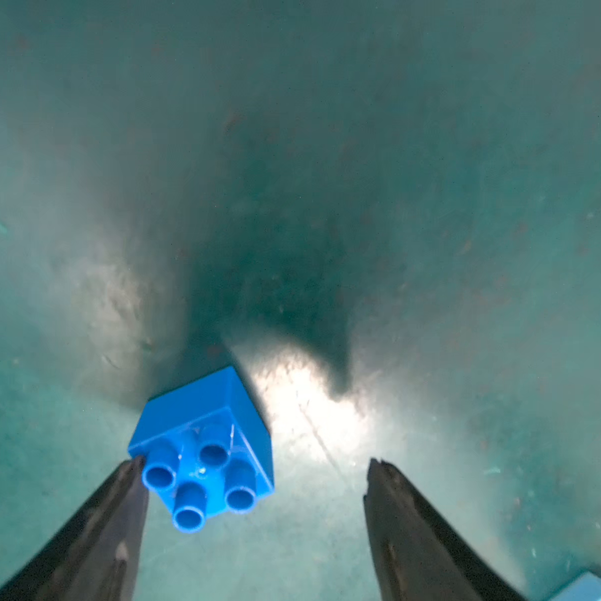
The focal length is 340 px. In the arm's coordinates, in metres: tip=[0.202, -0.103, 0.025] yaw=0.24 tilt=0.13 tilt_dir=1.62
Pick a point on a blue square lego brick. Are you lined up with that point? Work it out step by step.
Blue square lego brick: at (201, 436)
Spot straight below the gripper: (258, 479)
Error right in the picture ≈ -0.015 m
Error up in the picture ≈ 0.014 m
Picture right, in the arm's axes = (cos(yaw), sin(yaw)) = (cos(0.24), sin(0.24)) = (0.971, 0.238)
Picture up, in the arm's axes = (-sin(yaw), cos(yaw)) = (-0.238, 0.971)
Move = error right × picture right + error up × picture up = -0.015 × (0.971, 0.238) + 0.014 × (-0.238, 0.971) = (-0.018, 0.010) m
Goal = tip + move = (0.202, -0.103) + (-0.018, 0.010) = (0.184, -0.093) m
Length of the move = √((-0.018)² + 0.010²) = 0.021 m
Lined up (within 0.02 m)? 0.021 ≥ 0.02, so no
